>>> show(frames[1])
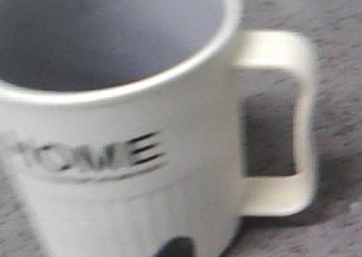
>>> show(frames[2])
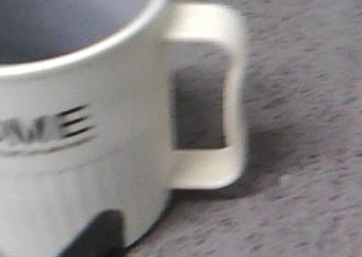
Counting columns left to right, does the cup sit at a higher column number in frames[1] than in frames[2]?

yes

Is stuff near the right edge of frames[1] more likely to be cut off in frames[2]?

no

